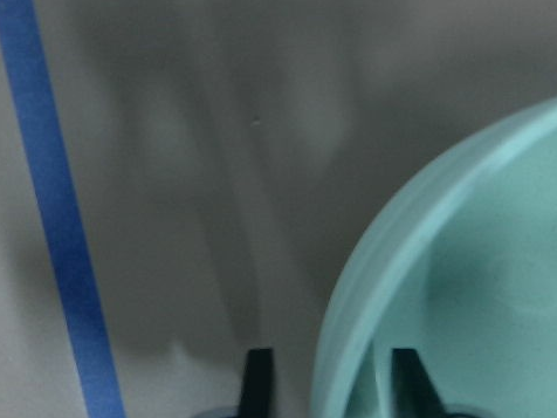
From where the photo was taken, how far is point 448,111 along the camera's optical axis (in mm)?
158

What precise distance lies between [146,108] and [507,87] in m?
0.10

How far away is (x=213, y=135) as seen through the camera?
0.15 m

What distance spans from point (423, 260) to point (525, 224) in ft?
0.10

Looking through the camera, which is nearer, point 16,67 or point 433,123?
point 16,67

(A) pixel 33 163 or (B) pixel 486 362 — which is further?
(B) pixel 486 362

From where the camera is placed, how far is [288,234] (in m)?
0.16

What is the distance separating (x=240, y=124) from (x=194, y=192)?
23 mm

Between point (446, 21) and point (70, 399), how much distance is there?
15.1 cm

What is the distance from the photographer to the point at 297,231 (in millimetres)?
157

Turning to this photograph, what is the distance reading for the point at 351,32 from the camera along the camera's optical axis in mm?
149

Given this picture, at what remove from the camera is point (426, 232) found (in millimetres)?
140

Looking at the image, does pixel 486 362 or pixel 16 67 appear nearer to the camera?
pixel 16 67

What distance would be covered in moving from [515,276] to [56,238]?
131 mm

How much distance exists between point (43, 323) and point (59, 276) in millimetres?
14

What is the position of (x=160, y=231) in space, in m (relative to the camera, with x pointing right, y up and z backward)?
(-0.032, -0.006, -0.151)

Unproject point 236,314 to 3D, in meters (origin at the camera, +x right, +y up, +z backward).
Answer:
(-0.012, -0.030, -0.158)

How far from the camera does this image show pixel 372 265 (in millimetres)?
140

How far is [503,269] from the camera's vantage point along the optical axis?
0.525 feet

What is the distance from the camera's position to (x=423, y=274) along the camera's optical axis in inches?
6.17

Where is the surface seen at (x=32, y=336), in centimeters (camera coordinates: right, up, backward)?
(-6.7, -3.5, -15.1)
